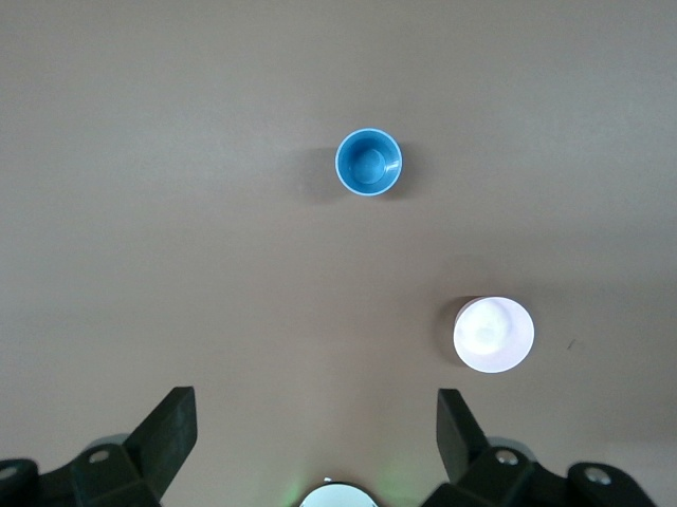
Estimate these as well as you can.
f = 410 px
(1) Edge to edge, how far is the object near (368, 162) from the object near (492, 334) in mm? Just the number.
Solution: 216
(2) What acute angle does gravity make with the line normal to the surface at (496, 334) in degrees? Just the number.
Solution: 5
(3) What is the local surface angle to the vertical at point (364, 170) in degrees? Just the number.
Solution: 86
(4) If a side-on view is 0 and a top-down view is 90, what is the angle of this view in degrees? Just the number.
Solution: 81
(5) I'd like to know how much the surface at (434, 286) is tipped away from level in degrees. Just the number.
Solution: 0
